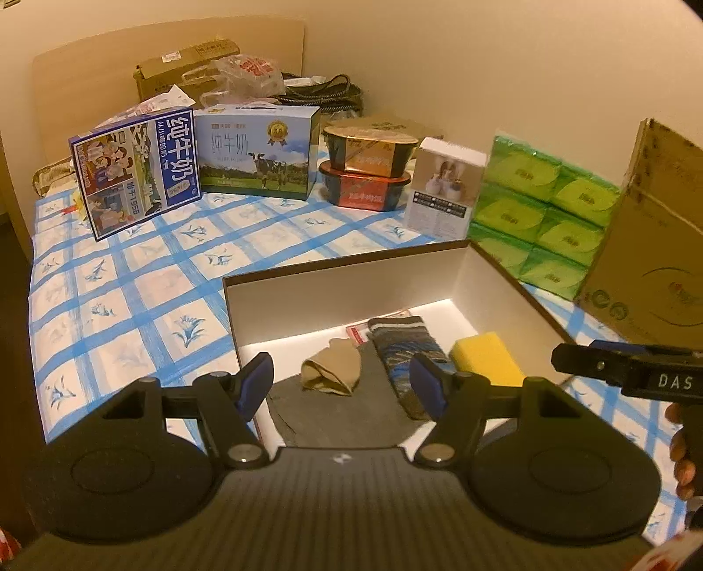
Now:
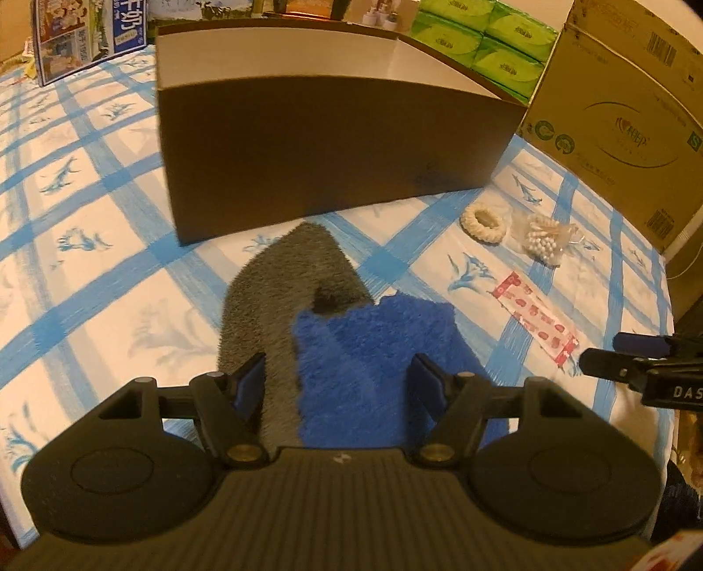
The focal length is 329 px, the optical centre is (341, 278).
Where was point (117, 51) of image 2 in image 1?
[170, 204]
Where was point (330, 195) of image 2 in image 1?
hidden
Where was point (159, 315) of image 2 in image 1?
out of view
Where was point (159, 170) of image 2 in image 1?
hidden
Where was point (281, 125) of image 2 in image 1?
hidden
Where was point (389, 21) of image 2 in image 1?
[453, 189]
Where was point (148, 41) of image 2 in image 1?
[202, 190]
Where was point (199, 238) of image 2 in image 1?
hidden
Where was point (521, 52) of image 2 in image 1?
[584, 221]
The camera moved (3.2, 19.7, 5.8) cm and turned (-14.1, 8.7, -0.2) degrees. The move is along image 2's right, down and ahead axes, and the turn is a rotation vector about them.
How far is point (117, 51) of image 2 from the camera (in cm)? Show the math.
Match in image 1: (170, 204)
Lens distortion: too large to triangulate
Depth by eye: about 46.8 cm
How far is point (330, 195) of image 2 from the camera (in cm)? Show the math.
Match in image 1: hidden, so can't triangulate
Depth by eye: about 25.1 cm
